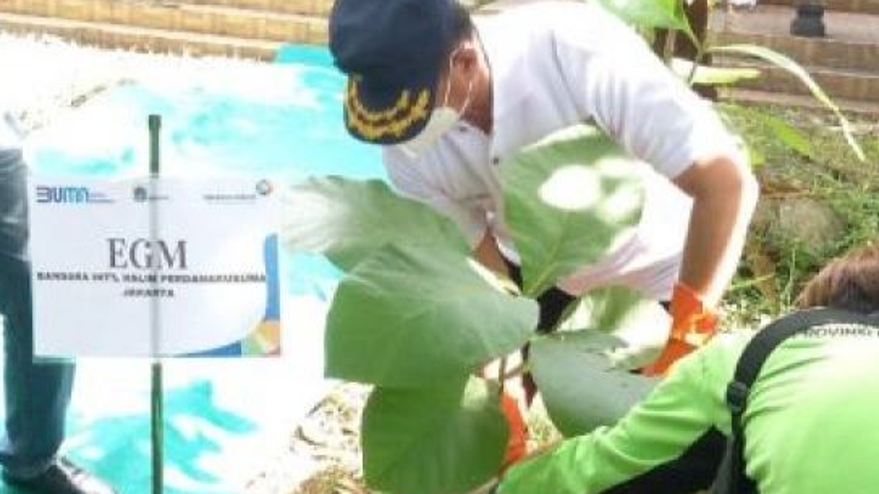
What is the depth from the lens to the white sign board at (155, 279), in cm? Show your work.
Edges: (30, 268), (279, 268)
Real size across the view: about 33.7 cm
Apparent size = 279 - 30 = 249 px
Focal length: about 1250 px
Depth = focal length * real size / apparent size = 1250 * 33.7 / 249 = 169.2 cm
